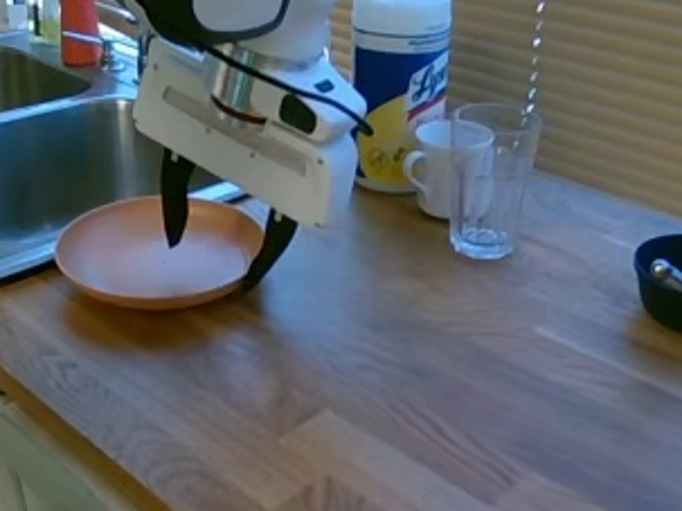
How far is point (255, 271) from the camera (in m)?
0.758
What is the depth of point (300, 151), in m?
0.675
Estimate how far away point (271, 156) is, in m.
0.692
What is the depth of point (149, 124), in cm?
73.9
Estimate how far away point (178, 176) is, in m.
0.756
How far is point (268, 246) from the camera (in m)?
0.739
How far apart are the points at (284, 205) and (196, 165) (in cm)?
10.4
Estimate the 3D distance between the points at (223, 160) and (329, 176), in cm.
10.2
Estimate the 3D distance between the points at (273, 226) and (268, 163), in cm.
5.7
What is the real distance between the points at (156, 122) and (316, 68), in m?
0.154
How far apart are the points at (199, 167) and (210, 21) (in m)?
0.218
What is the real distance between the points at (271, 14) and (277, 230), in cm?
19.4
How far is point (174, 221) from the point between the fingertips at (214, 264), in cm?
5.2
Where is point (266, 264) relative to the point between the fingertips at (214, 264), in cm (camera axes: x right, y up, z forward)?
4.9, -0.3, -4.0
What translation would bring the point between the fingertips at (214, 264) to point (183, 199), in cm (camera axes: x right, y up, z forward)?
-2.4, 5.5, -2.5
